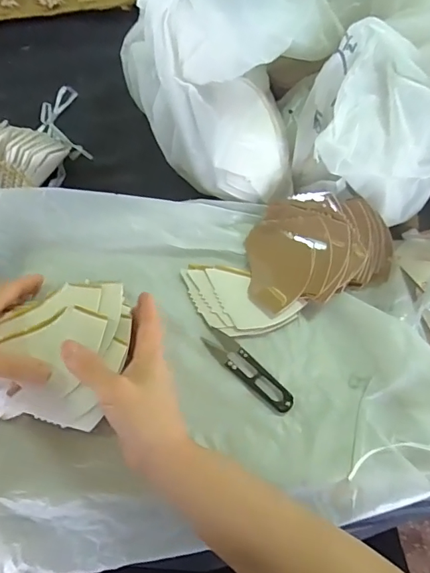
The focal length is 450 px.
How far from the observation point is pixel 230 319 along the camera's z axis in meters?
0.436

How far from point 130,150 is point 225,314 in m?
0.298

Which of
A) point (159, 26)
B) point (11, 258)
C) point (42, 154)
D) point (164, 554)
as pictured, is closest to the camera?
point (164, 554)

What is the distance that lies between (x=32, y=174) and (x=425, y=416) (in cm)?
47.4

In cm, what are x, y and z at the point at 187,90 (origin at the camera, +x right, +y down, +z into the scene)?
(-2.8, -19.7, 44.9)

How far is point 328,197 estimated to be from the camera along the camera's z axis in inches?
17.66

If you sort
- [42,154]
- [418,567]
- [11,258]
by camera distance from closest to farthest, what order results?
[11,258] < [42,154] < [418,567]

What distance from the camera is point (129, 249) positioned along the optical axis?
18.46 inches

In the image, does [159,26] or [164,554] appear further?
[159,26]

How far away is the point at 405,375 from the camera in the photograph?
0.402 meters

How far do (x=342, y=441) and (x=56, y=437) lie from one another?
0.244 m

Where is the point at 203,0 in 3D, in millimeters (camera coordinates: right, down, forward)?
(-10, -250, 390)

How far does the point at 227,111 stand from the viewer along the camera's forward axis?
45.9cm

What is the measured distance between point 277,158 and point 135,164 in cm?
20.8

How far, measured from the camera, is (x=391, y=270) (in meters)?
0.472

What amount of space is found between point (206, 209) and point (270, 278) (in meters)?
0.114

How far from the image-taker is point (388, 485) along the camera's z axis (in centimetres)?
36.6

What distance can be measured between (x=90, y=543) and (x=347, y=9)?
57.7 centimetres

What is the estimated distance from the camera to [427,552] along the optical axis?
1.034 m

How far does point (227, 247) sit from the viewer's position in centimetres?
48.6

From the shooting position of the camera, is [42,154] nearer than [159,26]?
No

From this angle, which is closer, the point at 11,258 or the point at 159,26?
the point at 159,26

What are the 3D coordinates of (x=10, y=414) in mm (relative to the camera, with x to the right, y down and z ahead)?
(-172, 108, 377)
